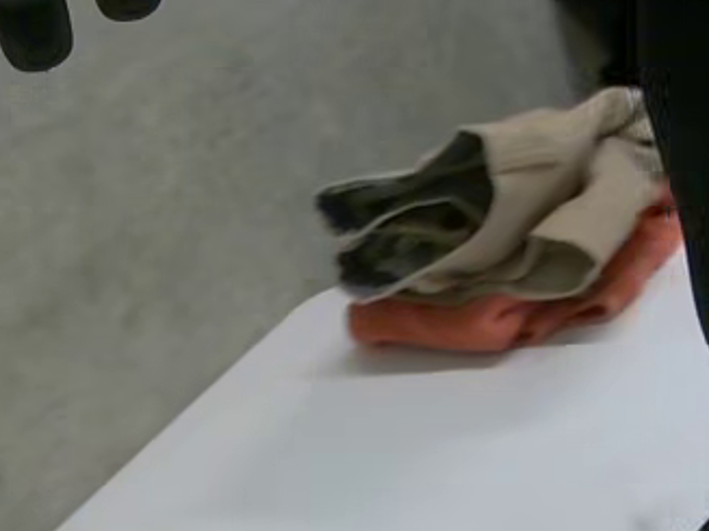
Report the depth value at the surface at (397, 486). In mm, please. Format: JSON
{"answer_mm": 507}
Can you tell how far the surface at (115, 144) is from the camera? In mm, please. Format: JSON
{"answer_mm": 824}
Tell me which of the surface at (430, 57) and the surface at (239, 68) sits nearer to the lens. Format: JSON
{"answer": "surface at (239, 68)"}
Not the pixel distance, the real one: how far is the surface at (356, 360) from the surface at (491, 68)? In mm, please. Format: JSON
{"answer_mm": 862}
